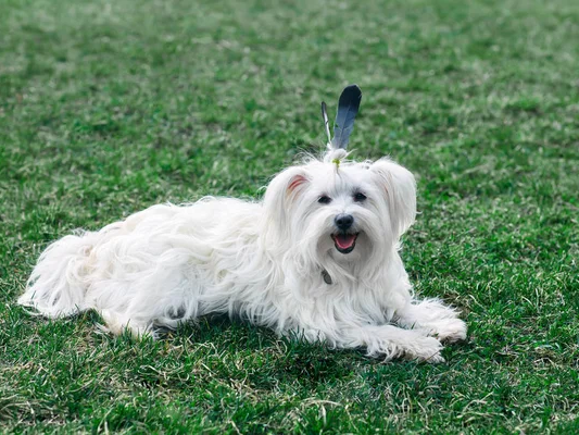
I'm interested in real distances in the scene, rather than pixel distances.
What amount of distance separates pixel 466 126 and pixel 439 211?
2249mm

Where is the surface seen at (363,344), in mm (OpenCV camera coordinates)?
(436, 747, 4481)

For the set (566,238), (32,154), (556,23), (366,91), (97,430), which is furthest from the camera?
(556,23)

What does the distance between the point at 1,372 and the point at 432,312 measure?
8.47 ft

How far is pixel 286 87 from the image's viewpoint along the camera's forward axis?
948cm

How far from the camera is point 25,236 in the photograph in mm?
5855

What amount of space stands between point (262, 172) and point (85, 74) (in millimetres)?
3776

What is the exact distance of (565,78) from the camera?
10.0 m

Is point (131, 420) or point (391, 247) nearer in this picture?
point (131, 420)

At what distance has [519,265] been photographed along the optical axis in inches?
219

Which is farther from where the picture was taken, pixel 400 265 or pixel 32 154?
pixel 32 154

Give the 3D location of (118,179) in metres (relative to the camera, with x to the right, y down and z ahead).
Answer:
(-1.54, -0.34, 6.87)

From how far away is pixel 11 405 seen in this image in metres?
3.83

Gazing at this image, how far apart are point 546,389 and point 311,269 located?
146cm

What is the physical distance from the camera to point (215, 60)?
34.7 ft

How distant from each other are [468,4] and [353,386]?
1149cm

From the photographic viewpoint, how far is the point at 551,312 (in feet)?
16.0

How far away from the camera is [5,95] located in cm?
894

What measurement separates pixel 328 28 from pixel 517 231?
7.11 metres

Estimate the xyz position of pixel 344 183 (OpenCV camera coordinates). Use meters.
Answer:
(0.31, -0.19, 4.28)

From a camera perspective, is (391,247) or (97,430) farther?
(391,247)

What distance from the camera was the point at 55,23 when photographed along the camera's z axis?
1183 cm

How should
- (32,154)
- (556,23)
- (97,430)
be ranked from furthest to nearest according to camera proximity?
(556,23) → (32,154) → (97,430)
